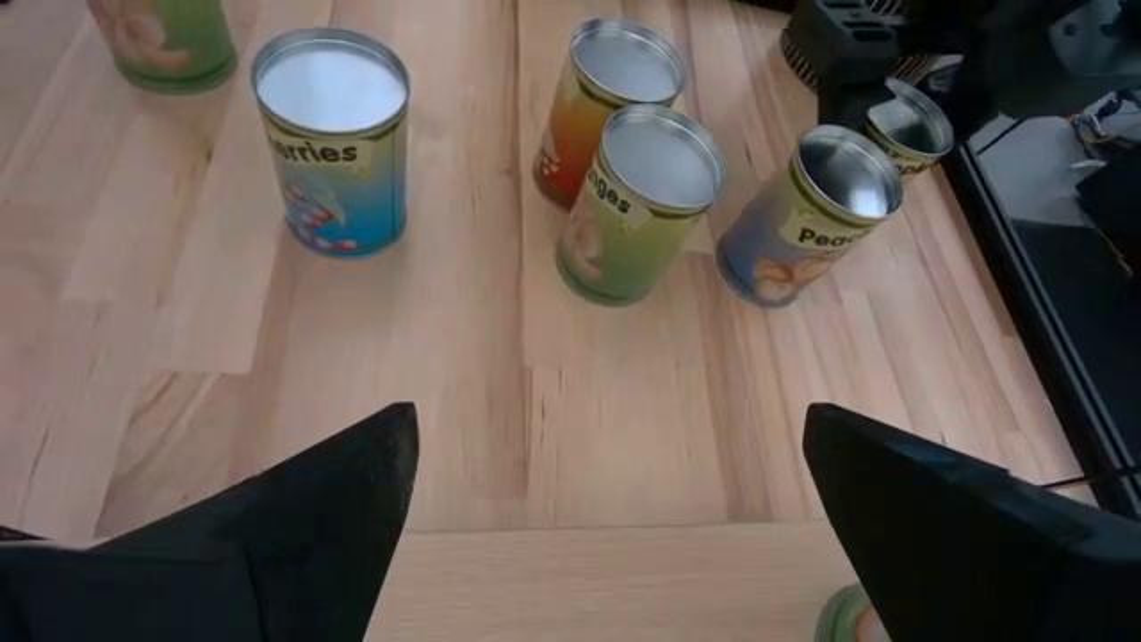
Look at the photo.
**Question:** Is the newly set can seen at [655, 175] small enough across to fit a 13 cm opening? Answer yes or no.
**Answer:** Yes

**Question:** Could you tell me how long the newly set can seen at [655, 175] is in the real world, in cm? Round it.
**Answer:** Approximately 11 cm

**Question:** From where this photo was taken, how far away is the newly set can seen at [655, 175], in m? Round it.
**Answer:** Approximately 0.29 m

